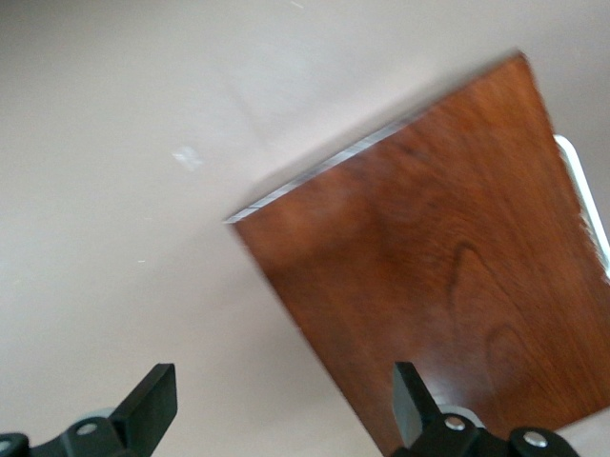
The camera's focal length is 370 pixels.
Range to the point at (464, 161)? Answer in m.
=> About 0.288 m.
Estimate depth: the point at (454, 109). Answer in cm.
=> About 27.8 cm.
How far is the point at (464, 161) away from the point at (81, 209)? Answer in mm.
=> About 481 mm.
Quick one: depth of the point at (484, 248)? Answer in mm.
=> About 308 mm.
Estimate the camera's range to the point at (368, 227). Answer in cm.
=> About 30.0 cm.
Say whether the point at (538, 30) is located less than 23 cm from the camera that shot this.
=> No.
